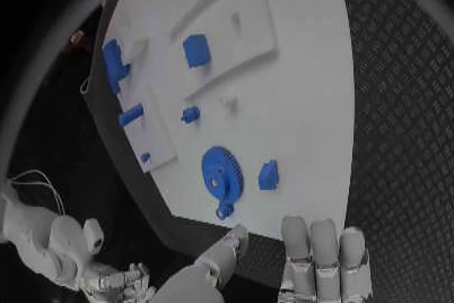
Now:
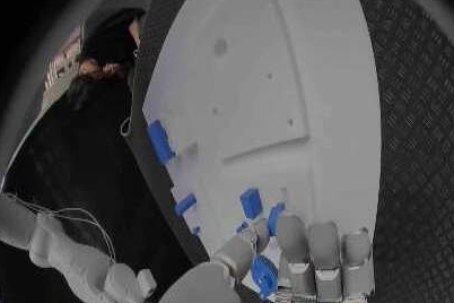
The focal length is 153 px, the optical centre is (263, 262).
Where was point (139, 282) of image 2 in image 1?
[85, 234]
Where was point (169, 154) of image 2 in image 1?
[121, 70]
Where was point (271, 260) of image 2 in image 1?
[227, 149]
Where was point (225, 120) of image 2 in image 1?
out of view
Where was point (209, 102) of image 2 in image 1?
out of view
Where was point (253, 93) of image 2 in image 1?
out of view
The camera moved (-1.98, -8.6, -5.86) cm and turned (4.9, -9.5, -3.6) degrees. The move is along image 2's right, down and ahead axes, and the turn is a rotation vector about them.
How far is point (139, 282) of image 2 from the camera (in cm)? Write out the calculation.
Match in image 1: (85, 234)
Lens distortion: too large to triangulate
Depth by eye ≈ 29.7 cm
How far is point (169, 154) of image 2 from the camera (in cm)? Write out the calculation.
Match in image 1: (121, 70)
Lens distortion: too large to triangulate
Depth by eye ≈ 19.9 cm
